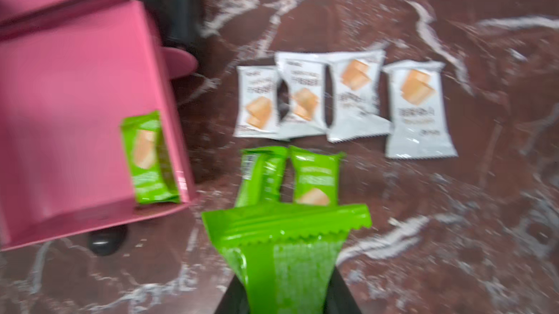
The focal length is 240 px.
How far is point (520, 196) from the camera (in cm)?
20.5
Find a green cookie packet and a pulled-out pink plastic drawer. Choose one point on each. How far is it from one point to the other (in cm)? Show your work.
Green cookie packet: pixel (140, 129), depth ≈ 21.0 cm
Pulled-out pink plastic drawer: pixel (52, 81), depth ≈ 22.9 cm
Offset in the image plane ≈ 10.5 cm
Depth offset = 22.9 - 21.0 = 1.9 cm
Straight-line distance = √(offset in the image plane² + depth offset²) = √(10.5² + 1.9²) = 10.7 cm
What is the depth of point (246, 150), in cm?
24.3
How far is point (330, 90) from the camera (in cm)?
24.1
